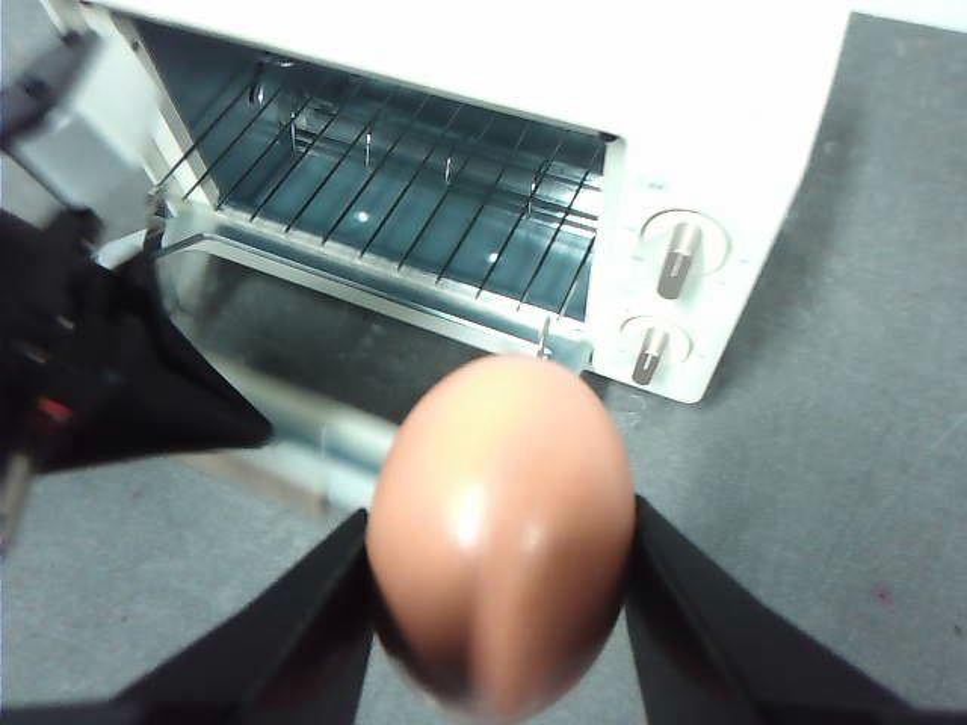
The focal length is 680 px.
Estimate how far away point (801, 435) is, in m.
0.405
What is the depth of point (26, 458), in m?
0.207
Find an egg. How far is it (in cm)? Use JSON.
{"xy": [502, 520], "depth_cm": 8.9}
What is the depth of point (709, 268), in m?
0.291
